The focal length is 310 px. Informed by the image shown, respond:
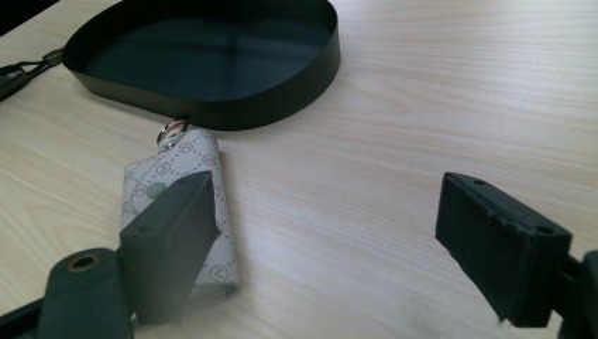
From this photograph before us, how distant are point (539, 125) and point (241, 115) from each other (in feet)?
0.607

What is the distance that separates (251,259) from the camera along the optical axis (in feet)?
0.545

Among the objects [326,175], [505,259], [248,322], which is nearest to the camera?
[505,259]

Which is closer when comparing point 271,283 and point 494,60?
point 271,283

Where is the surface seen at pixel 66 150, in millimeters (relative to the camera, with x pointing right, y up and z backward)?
(-196, 16, -257)

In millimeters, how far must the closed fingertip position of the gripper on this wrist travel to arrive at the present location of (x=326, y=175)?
76

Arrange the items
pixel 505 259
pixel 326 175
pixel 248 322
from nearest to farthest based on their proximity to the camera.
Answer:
pixel 505 259, pixel 248 322, pixel 326 175

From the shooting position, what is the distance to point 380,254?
15.4cm

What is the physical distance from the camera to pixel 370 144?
19.5cm

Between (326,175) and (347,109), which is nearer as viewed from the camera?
(326,175)

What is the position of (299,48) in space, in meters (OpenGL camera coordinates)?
(0.001, 0.106, -0.270)

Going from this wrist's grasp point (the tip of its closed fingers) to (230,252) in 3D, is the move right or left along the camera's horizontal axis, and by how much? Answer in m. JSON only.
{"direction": "left", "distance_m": 0.042}

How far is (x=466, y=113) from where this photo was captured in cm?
19.4

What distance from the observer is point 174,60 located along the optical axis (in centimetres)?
30.7

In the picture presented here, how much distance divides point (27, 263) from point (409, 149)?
0.252m

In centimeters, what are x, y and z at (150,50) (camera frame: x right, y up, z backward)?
(-16.1, 12.9, -33.1)

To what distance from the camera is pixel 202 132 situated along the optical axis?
0.202m

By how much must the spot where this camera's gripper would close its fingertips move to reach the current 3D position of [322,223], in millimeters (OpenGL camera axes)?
(4, -24, -58)

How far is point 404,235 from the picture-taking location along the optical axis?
0.157 metres

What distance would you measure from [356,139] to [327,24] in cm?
12.8

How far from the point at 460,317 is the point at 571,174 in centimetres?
9.8

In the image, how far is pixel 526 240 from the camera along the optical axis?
0.062 meters

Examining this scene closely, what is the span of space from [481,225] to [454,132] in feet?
0.421

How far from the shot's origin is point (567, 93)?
0.187m

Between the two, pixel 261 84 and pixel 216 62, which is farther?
pixel 216 62

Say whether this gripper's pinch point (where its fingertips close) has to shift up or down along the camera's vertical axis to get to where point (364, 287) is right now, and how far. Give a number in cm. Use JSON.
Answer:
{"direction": "down", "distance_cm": 5.0}

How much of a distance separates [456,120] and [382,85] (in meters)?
0.059
